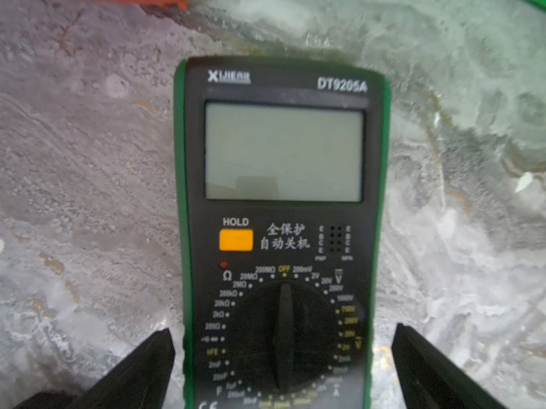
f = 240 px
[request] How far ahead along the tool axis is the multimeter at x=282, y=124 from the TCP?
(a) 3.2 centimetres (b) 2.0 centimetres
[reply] a
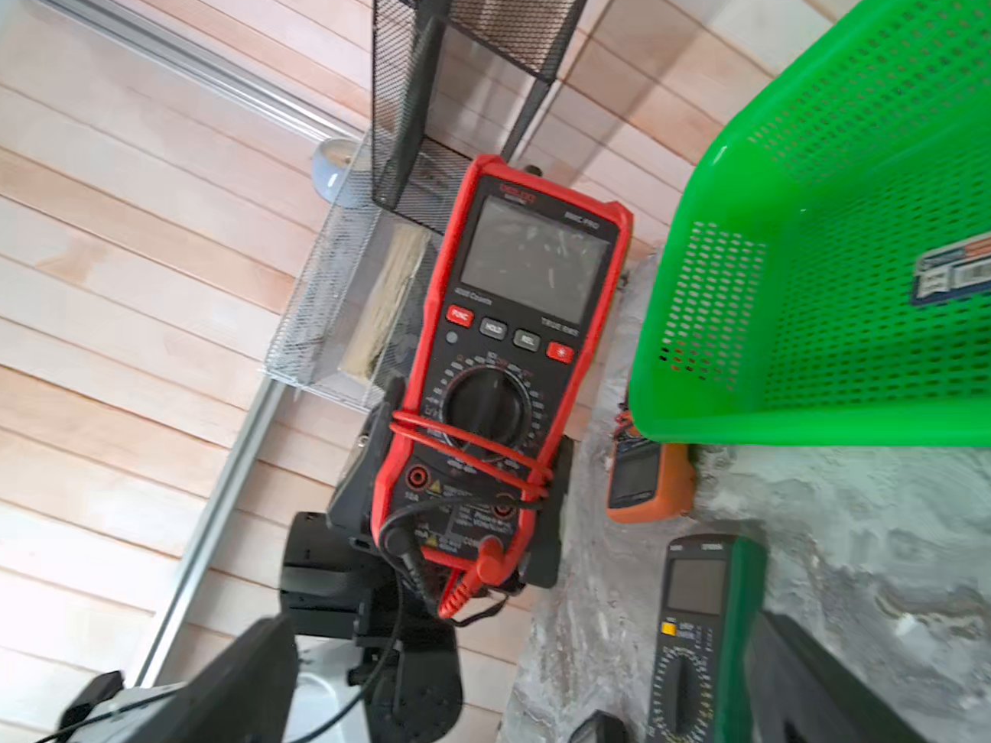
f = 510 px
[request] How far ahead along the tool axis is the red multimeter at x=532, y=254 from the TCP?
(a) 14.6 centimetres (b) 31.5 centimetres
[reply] a
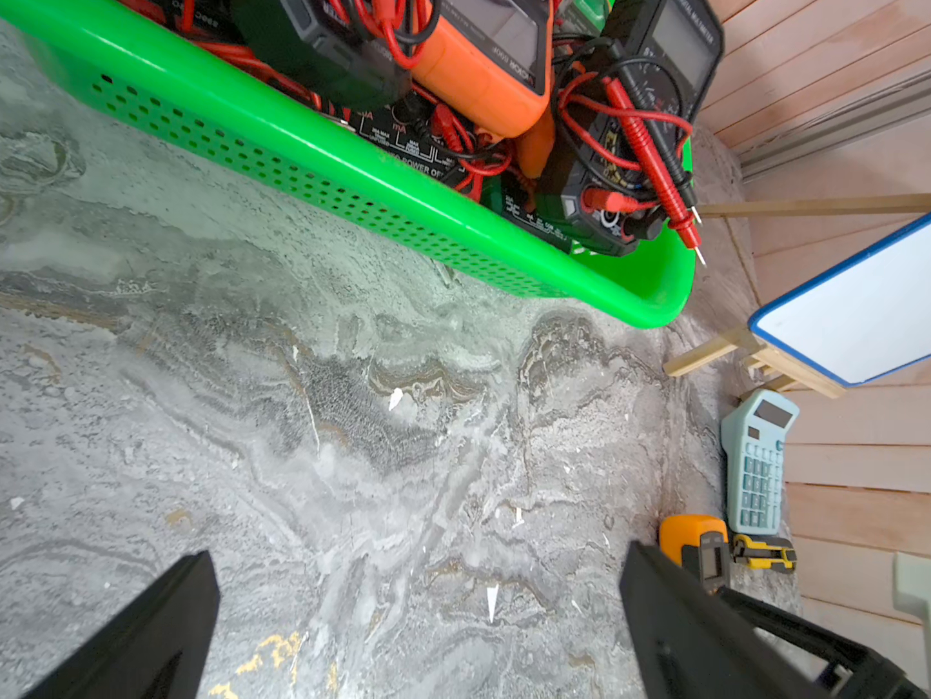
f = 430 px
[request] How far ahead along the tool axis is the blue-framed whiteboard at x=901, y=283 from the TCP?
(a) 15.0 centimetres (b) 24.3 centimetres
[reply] b
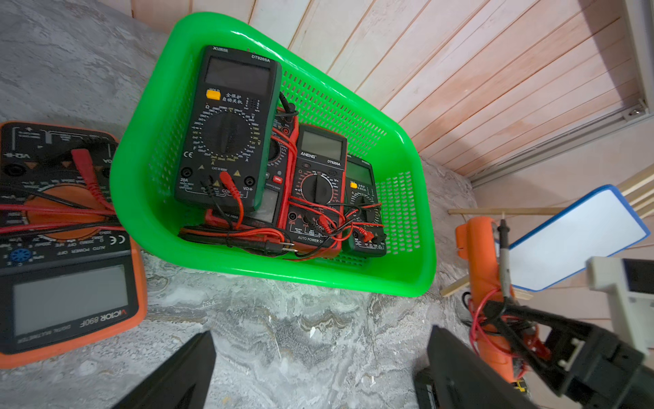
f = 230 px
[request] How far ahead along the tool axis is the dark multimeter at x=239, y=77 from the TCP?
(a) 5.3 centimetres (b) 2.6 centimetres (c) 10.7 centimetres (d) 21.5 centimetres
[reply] d
